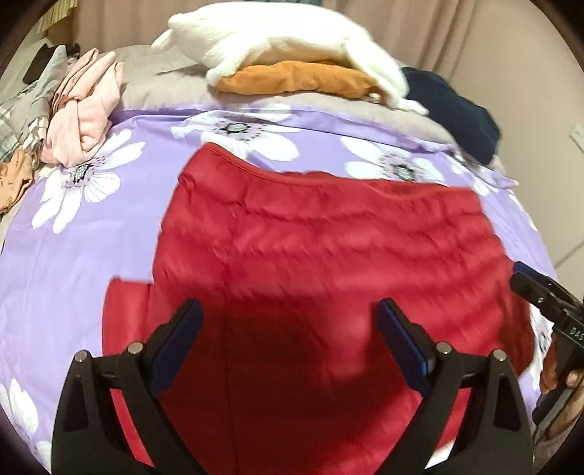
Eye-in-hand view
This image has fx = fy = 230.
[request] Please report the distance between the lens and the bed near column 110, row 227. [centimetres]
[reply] 21.0
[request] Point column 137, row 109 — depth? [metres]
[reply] 0.324
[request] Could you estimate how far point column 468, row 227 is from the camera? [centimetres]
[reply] 18.9
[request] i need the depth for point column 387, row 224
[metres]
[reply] 0.169
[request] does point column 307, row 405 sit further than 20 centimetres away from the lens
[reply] no
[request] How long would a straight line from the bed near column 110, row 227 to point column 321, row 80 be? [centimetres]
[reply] 41.7
